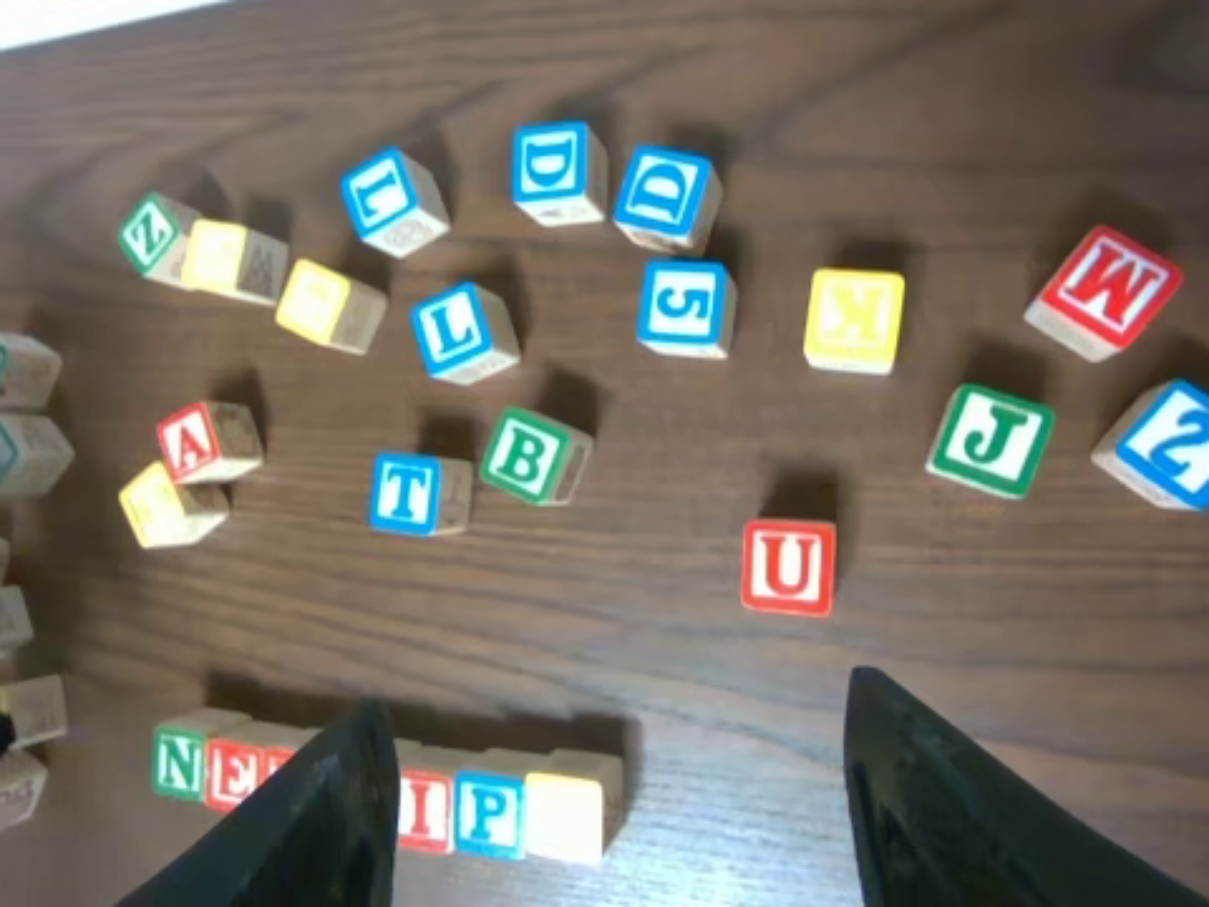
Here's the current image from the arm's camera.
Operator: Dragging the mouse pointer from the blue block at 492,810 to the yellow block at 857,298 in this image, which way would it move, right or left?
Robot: right
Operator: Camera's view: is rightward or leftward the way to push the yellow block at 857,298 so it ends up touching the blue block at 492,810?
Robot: leftward
